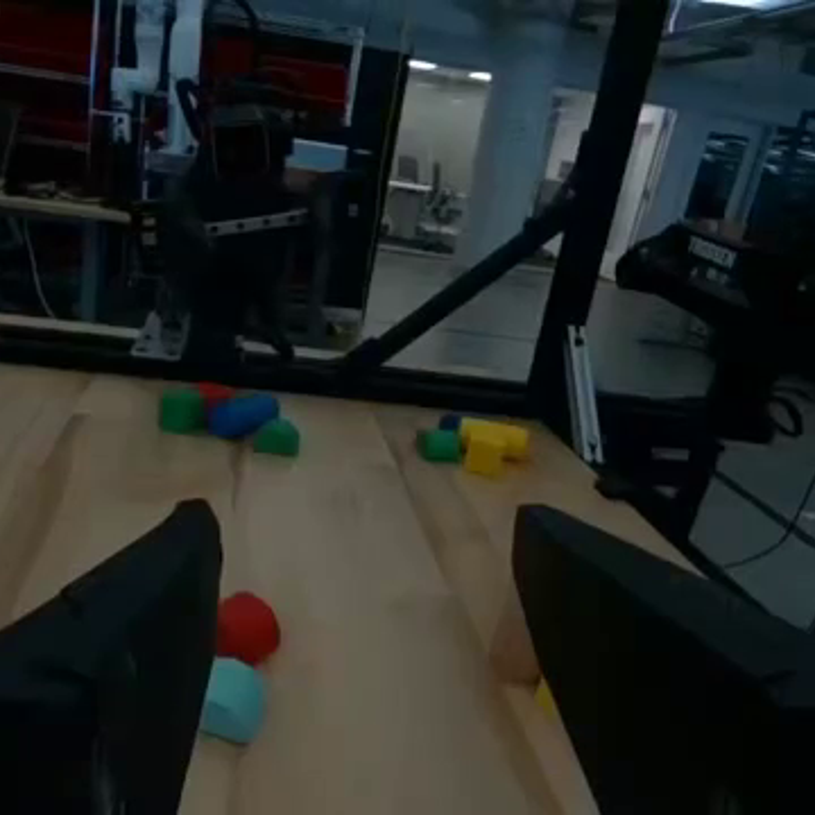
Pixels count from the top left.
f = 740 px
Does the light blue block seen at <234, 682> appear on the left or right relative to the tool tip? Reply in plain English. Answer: Left, I think.
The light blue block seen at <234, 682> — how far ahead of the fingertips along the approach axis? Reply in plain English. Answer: Looks like 16.7 cm.
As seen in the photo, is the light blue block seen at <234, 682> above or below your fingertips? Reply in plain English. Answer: In the photo, the light blue block seen at <234, 682> is below the fingertips.
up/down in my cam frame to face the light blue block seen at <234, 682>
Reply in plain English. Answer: Direction: down.
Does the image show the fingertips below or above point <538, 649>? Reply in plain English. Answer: The fingertips appear above point <538, 649> in the image.
